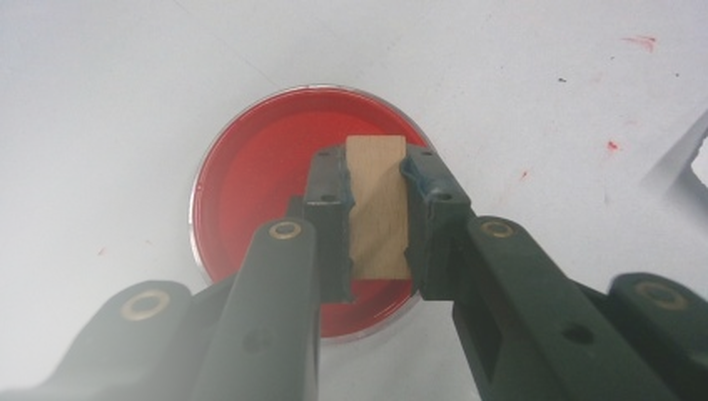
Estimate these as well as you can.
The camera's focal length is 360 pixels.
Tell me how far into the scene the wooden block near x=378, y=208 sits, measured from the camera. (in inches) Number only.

4

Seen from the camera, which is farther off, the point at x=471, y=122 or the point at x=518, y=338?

point at x=471, y=122

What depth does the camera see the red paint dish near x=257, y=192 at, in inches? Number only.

4

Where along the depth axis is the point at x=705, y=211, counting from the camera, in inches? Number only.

5

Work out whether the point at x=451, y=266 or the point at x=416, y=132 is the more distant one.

point at x=416, y=132

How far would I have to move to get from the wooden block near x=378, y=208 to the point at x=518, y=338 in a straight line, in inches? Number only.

2

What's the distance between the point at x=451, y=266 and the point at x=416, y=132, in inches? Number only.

2

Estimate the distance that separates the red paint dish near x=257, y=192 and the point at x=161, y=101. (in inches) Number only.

2

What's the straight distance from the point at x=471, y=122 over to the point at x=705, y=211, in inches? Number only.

3

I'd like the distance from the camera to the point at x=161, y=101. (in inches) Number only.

5

